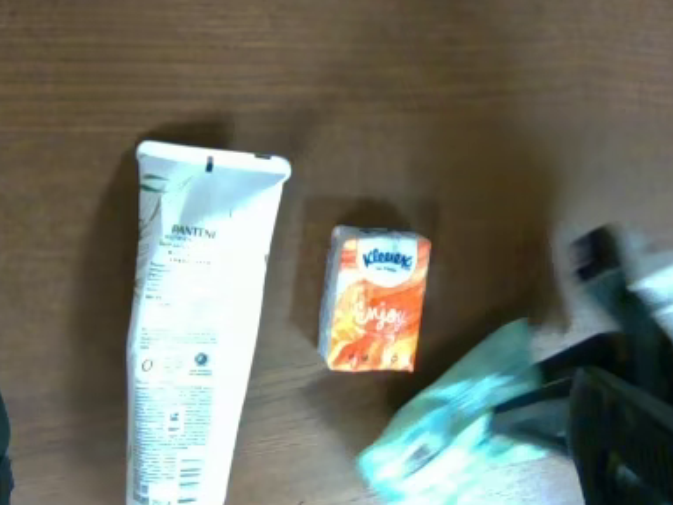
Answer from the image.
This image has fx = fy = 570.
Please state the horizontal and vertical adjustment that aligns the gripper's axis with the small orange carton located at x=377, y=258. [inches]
Go 1.8 in right and 3.4 in down.
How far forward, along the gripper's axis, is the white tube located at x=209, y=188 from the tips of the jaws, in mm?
About 173 mm along the axis.
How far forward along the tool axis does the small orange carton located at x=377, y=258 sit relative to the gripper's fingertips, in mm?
184 mm from the fingertips.
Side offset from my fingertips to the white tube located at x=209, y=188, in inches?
1.5 in left, roughly.
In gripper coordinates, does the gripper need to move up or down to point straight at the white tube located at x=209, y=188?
It's down in the gripper's frame.
